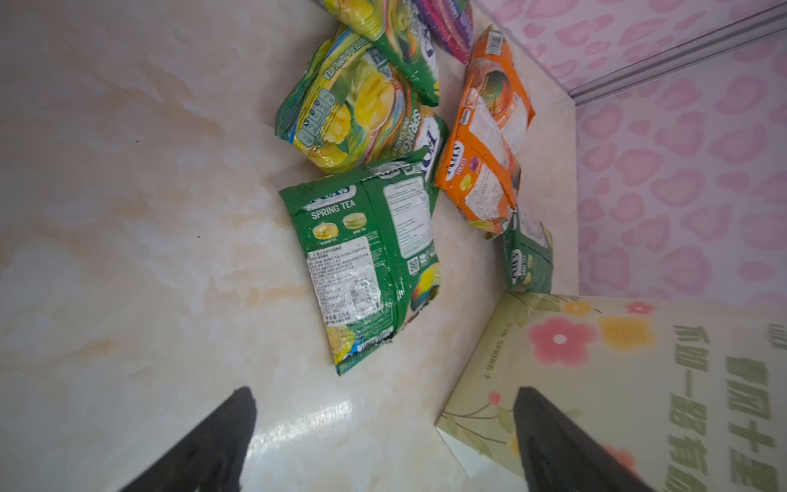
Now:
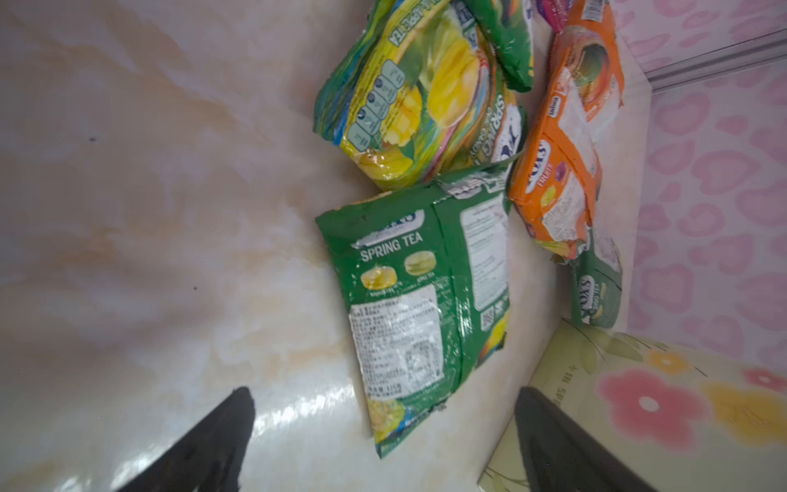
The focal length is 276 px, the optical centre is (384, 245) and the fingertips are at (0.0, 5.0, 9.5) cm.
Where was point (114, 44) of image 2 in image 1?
[149, 87]
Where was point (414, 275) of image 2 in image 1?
[350, 229]
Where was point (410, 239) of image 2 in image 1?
[346, 204]
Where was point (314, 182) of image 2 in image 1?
[280, 172]
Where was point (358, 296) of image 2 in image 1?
[311, 245]
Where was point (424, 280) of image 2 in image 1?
[358, 233]
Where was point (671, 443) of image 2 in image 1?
[573, 363]
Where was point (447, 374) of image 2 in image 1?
[385, 307]
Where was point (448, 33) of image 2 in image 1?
[365, 70]
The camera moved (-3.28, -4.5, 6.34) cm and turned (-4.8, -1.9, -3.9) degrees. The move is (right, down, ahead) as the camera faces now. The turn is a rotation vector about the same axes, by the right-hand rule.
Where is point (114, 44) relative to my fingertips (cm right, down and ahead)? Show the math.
In image 1: (149, 87)
Lens distortion: small
With the camera's turn undone = (149, 87) rotated by (4.8, 1.9, 3.9) degrees = (164, 43)
Shift in x = 164 − 114 = 50 px
Pixels from centre = 164 − 384 = -220 px
Depth = (focal length × move right − pixels from centre × move ahead) / shift = (276 × (-3.28) − (-220) × 6.34) / 50 = (-905.28 − (-1394.8)) / 50 = 489.52 / 50 = 9.8 cm
Right of the camera ≈ -9.6 cm
Down from the camera ≈ -6.7 cm
Offset = (right, down, depth) − fingertips = (-9.6, -6.7, 9.8) − (0.0, 5.0, 9.5) = (-9.6, -11.7, 0.3) cm
Between the fingers? no
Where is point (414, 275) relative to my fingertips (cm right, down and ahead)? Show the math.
In image 1: (350, 229)
Lens distortion: small
With the camera's turn undone = (350, 229) rotated by (4.8, 1.9, 3.9) degrees = (361, 204)
Shift in y = 204 − 275 = -71 px
Pixels from centre = 204 − 245 = -41 px
Depth = (focal length × move down − pixels from centre × move ahead) / shift = (276 × (-4.5) − (-41) × 6.34) / (-71) = (-1242 − (-259.94)) / (-71) = -982.06 / (-71) = 13.8 cm
Right of the camera = (x − centre x) × depth / focal length = (414 − 384) × 13.8 / 276 = 1.5 cm
Down from the camera = (y − centre y) × depth / focal length = (275 − 245) × 13.8 / 276 = 1.5 cm
Offset = (right, down, depth) − fingertips = (1.5, 1.5, 13.8) − (0.0, 5.0, 9.5) = (1.5, -3.5, 4.3) cm
Between the fingers? no
